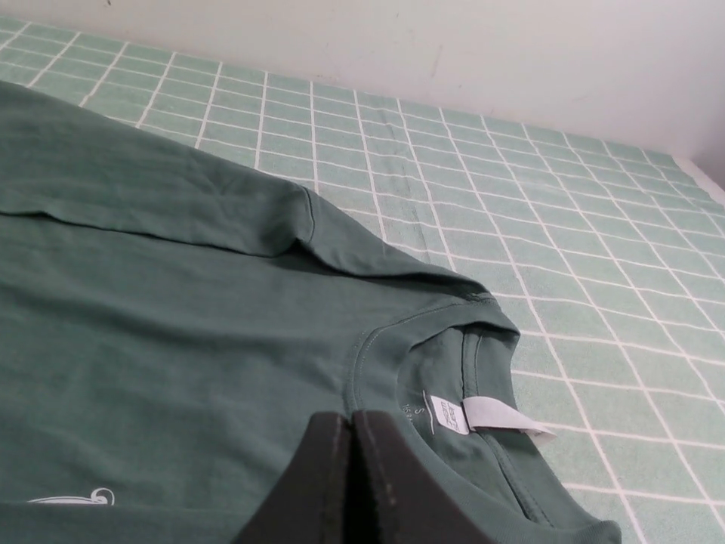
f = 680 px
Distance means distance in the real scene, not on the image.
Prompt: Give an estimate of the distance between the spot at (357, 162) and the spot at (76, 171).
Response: about 23.5 cm

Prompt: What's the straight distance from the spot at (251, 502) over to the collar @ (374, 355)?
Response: about 11.9 cm

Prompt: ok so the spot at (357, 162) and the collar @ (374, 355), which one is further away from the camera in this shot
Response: the spot at (357, 162)

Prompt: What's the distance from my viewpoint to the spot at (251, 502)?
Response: about 27.4 cm

